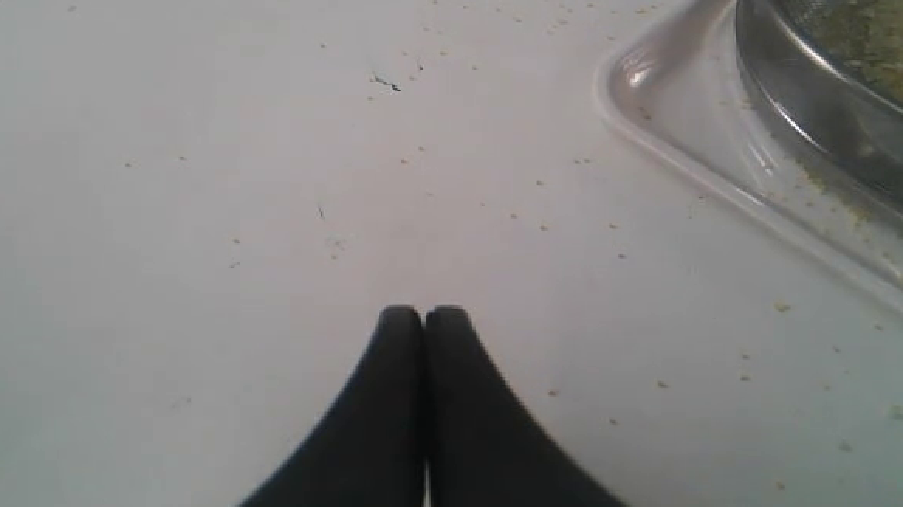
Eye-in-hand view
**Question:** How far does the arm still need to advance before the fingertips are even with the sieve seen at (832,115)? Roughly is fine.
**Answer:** 0.14 meters.

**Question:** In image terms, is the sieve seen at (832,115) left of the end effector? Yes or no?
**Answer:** No.

